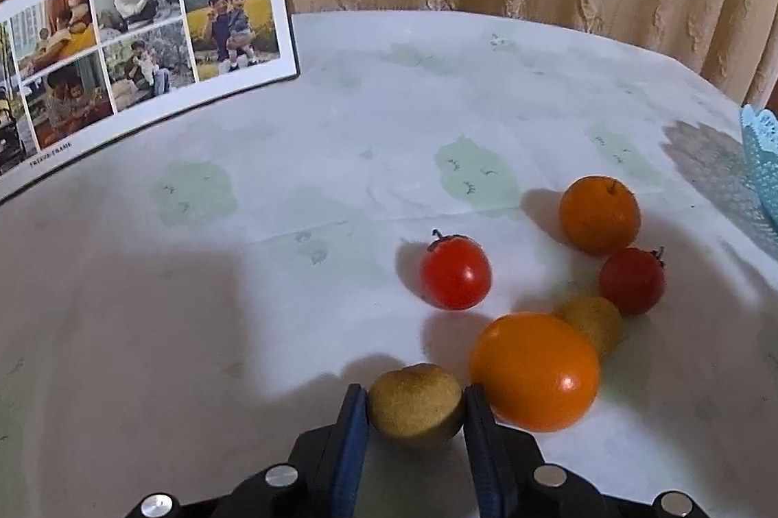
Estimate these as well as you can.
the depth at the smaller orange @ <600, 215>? Roughly 174 mm.
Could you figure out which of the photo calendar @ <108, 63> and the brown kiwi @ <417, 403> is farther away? I think the photo calendar.
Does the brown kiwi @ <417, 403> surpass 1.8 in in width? No.
